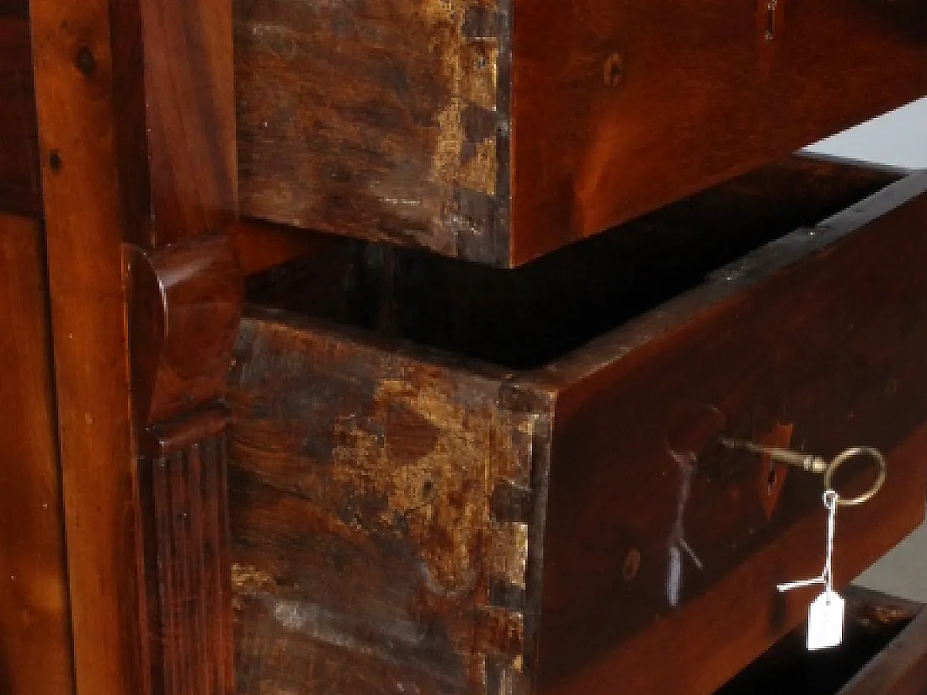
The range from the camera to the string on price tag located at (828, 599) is 1.552 meters.
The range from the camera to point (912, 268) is 1.641 meters.
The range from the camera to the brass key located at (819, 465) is 1.505 meters.
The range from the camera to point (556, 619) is 1.361 meters.
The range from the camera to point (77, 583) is 1.397 meters.
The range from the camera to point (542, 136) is 1.279 meters.
